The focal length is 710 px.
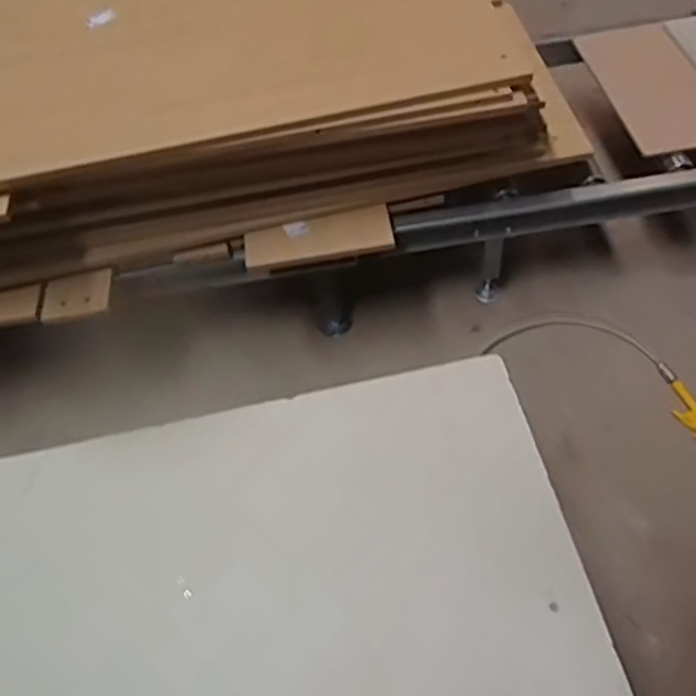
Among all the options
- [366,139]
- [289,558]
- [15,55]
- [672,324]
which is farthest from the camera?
[672,324]

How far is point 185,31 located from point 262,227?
48.6 centimetres

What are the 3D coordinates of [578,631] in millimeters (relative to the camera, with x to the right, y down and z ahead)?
(184, 225, 583)

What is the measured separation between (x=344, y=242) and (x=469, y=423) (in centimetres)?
77.6

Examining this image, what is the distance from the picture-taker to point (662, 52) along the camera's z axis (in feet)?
5.529

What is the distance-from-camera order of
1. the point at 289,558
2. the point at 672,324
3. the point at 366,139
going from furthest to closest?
the point at 672,324, the point at 366,139, the point at 289,558

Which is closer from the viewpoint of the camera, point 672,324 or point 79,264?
point 79,264

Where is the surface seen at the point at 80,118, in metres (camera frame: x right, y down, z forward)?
(-0.531, -0.456, 1.381)

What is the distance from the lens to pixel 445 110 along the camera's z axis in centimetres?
121.4

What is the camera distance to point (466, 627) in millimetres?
593

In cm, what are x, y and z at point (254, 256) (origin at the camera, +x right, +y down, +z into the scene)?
(-18.7, -18.3, 140.5)

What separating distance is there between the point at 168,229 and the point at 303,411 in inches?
32.56

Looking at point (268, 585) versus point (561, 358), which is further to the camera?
point (561, 358)

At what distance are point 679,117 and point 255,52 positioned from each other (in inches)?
38.17

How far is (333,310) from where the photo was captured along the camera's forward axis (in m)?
1.709

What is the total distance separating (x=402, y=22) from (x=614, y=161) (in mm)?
861

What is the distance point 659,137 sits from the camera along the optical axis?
61.31 inches

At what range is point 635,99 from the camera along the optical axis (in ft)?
5.283

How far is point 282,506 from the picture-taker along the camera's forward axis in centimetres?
66.7

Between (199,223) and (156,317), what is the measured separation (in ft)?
1.513

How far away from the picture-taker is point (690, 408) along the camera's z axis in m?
1.494

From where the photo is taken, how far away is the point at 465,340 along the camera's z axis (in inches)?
64.75

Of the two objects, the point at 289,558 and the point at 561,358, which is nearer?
the point at 289,558
